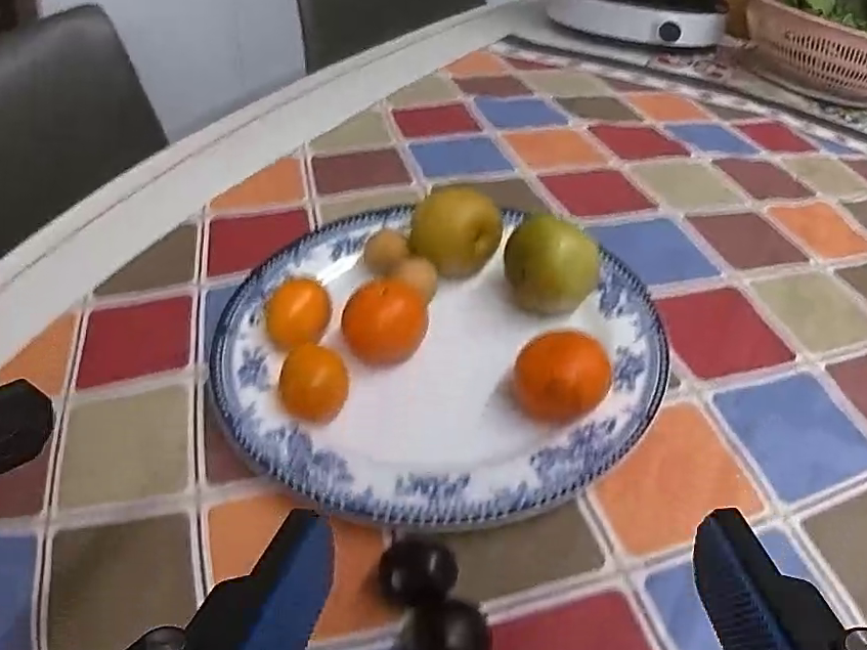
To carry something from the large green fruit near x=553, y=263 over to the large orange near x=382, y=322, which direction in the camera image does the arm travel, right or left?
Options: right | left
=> left
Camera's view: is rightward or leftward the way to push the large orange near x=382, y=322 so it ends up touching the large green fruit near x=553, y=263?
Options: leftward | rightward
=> rightward
